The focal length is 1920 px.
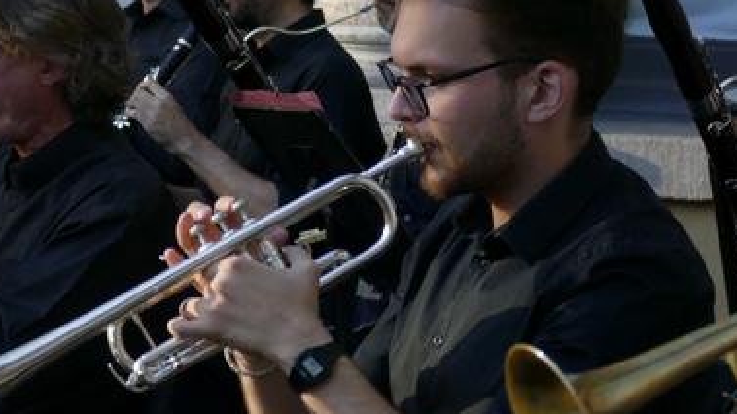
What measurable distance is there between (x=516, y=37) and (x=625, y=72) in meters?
3.70

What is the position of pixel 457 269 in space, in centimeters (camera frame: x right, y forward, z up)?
(12, 266, -9)

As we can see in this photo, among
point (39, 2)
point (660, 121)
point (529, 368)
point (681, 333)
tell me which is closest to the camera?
point (529, 368)

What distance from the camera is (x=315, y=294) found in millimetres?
2449

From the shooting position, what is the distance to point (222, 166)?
13.9 ft

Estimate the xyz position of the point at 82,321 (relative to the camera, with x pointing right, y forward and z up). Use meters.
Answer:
(-0.40, 2.74, -0.16)

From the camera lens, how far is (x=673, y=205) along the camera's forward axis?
556 cm

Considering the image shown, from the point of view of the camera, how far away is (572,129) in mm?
2615

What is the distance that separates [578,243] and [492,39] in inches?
12.0

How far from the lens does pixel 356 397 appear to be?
236cm

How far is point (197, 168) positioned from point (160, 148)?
0.38 m

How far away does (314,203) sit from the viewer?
271 cm

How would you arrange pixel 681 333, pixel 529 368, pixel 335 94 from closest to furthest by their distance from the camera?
1. pixel 529 368
2. pixel 681 333
3. pixel 335 94

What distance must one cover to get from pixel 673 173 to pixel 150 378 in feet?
10.0

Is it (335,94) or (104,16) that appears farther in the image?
(335,94)

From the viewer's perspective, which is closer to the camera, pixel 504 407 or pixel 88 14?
pixel 504 407

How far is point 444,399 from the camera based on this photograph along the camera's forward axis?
8.25 feet

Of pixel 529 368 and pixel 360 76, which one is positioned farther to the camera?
pixel 360 76

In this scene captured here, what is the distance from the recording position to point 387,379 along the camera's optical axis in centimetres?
270

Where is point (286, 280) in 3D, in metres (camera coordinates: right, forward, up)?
(-0.10, 2.43, -0.09)

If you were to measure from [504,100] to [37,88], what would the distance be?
4.07 ft

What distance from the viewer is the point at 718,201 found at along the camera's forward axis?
3.81m

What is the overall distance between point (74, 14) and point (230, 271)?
50.0 inches
